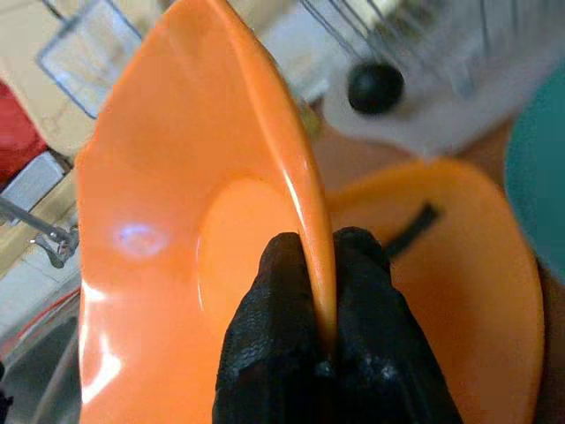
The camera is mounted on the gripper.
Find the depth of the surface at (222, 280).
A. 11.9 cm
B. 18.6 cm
B
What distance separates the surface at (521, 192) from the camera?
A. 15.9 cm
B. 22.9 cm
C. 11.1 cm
A
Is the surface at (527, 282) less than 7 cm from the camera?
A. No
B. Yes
A
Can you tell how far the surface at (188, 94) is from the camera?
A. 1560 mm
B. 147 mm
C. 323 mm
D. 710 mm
B
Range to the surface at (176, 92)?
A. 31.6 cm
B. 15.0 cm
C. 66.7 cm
B
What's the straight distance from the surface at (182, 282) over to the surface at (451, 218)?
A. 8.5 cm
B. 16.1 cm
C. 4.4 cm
B
